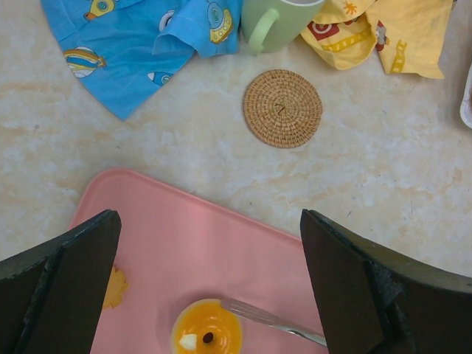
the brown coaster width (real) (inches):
3.8
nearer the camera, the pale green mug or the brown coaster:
pale green mug
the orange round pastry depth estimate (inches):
11.7
